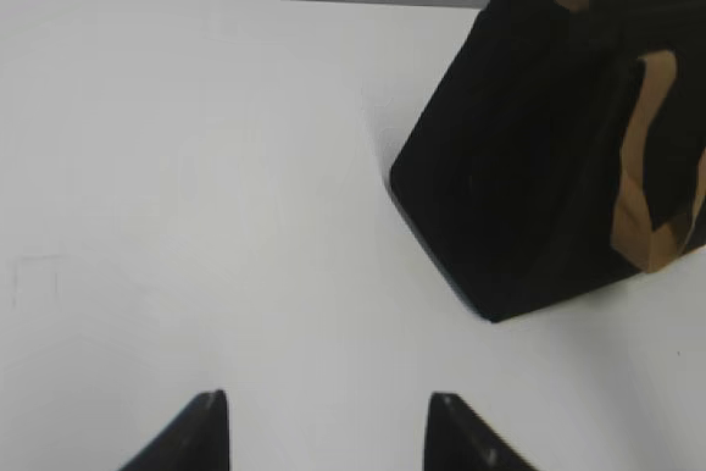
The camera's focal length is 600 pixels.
Checking alignment with the bag at pixel x=535, y=160: does the arm go left or right? Answer: Right.
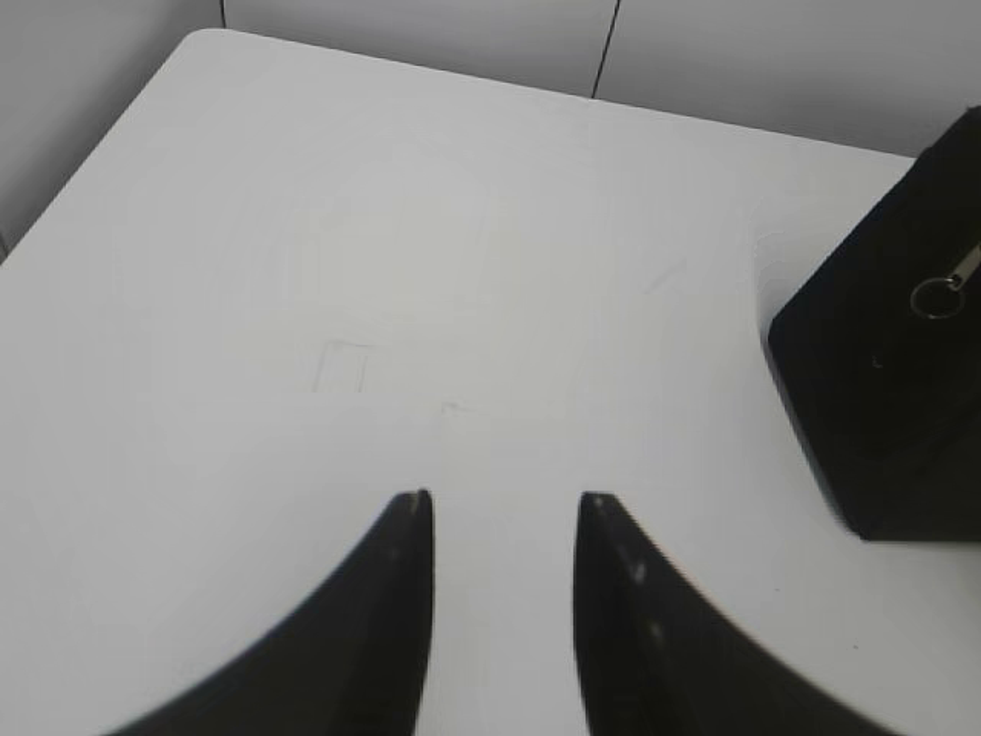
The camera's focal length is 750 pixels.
Checking alignment with the bag at pixel x=897, y=370: does the arm go left or right? Answer: Right.
